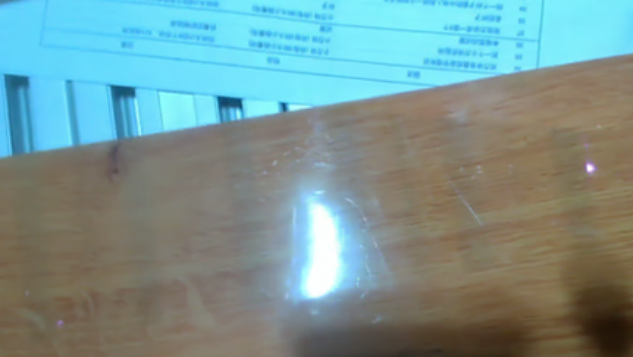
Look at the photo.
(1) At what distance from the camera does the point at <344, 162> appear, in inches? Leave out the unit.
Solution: 11.1
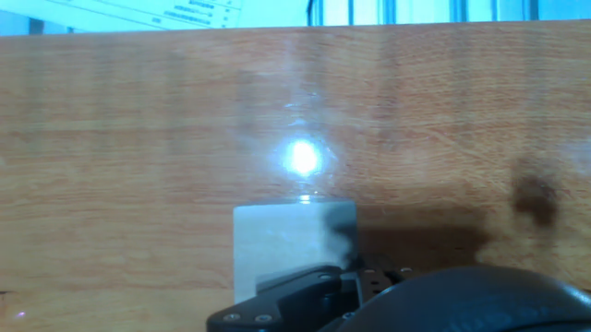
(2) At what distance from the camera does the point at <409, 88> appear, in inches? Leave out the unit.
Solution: 10.3
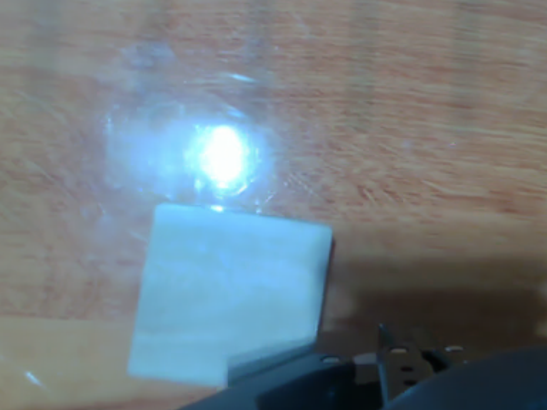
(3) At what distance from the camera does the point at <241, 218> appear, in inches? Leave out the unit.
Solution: 8.7
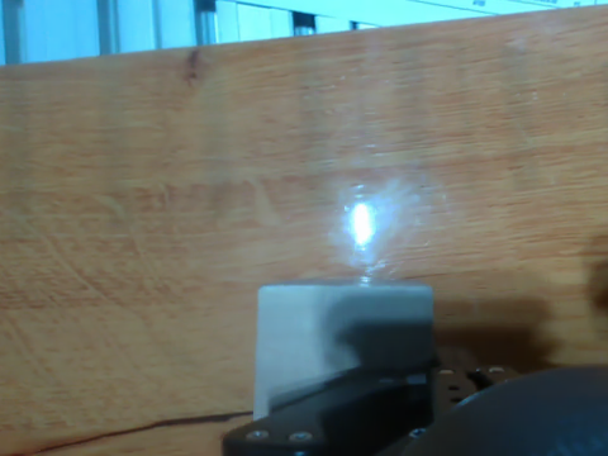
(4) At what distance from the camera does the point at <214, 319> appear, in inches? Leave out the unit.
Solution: 10.2
